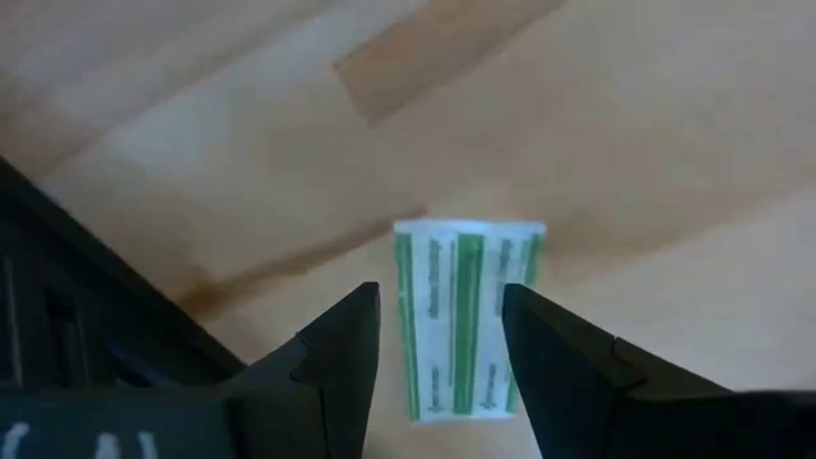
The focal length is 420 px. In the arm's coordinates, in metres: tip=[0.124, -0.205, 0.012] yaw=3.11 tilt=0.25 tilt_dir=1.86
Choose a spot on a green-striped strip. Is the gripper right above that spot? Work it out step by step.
Green-striped strip: at (462, 306)
Spot straight below the gripper: (438, 260)
Gap right in the picture ≈ 0.008 m
Gap up in the picture ≈ -0.019 m
Picture right, in the arm's axes = (cos(yaw), sin(yaw)) = (cos(3.11), sin(3.11)) = (-1.000, 0.032)
Picture up, in the arm's axes = (-sin(yaw), cos(yaw)) = (-0.032, -1.000)
Move = gap right · picture right + gap up · picture up = 0.008 · (-1.000, 0.032) + (-0.019) · (-0.032, -1.000) = (-0.007, 0.019) m
New position = tip + move = (0.124, -0.205) + (-0.007, 0.019) = (0.117, -0.186) m
Distance to move = √((-0.007)² + 0.019²) = 0.02025 m
Lined up (within 0.02 m)? 0.02025 ≥ 0.02, so no
